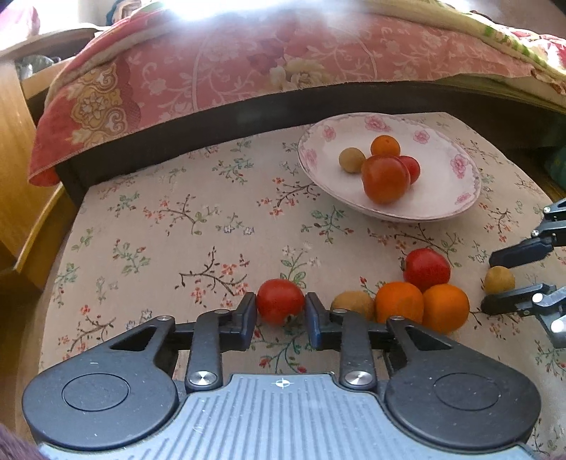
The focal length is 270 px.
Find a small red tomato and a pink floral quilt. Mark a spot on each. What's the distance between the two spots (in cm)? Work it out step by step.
Small red tomato: at (279, 301), depth ≈ 14.3 cm
Pink floral quilt: at (230, 71), depth ≈ 27.2 cm
Offset in the image plane ≈ 24.7 cm
Depth offset = 27.2 − 14.3 = 12.9 cm
Total distance = √(offset in the image plane² + depth offset²) = √(24.7² + 12.9²) = 27.9 cm
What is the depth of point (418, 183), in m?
0.24
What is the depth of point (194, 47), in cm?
24.7
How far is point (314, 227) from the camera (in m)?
0.22
